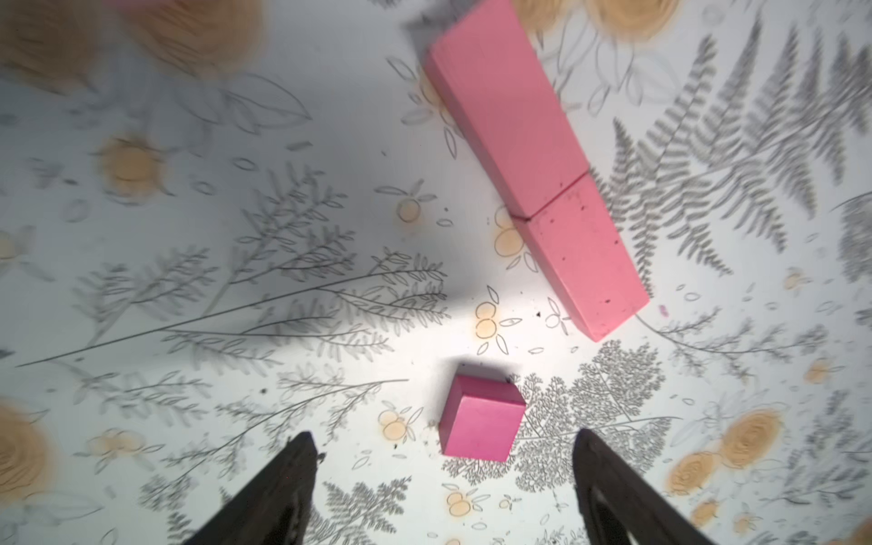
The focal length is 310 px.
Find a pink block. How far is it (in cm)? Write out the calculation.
Pixel: (483, 413)
Edges: (442, 413), (519, 425)
Size in the image = √((519 - 442)² + (425 - 413)²) = 78 px
Physical size ≈ 3.4 cm
Depth = focal length · physical size / size in the image = 310 · 3.4 / 78 = 13.5 cm
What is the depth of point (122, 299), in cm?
10.8
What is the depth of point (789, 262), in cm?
15.4
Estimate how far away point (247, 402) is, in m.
0.126
